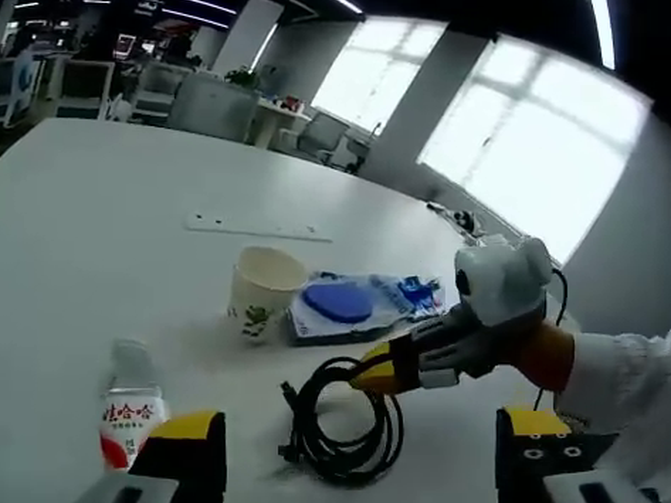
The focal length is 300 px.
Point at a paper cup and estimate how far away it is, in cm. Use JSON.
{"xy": [271, 265], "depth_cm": 29.2}
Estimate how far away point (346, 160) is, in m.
3.088
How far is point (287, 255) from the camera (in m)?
0.300
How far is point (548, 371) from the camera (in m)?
0.219
